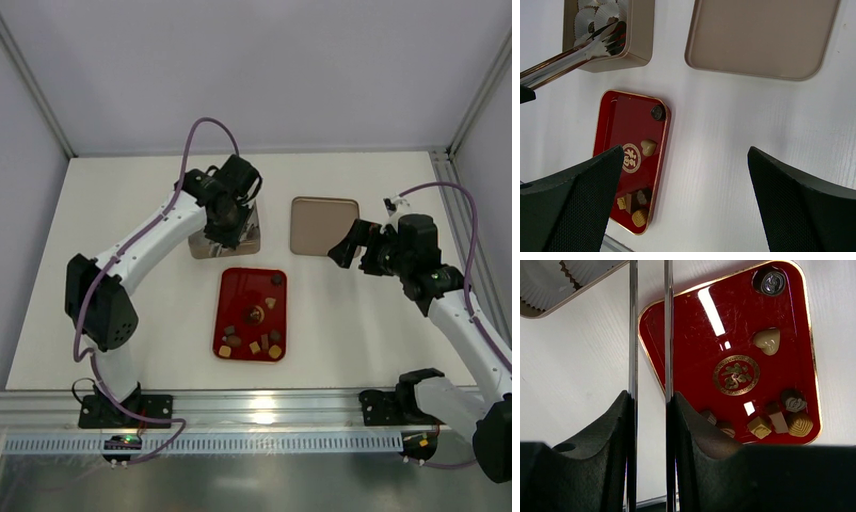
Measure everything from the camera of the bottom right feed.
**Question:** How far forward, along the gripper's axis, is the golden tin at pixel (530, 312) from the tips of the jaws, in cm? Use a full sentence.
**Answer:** Depth-wise, along the approach, the golden tin at pixel (530, 312) lies in front of the fingers by 10.6 cm.

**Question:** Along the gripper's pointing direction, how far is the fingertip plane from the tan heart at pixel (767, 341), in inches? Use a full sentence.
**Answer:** The fingertips would draw level with the tan heart at pixel (767, 341) after a forward move of 4.5 in.

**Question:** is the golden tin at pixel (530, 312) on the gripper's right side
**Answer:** no

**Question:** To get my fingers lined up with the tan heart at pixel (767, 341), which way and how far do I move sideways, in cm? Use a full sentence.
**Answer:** I need to move sideways to line up with the tan heart at pixel (767, 341), and the move is 12.2 cm right.

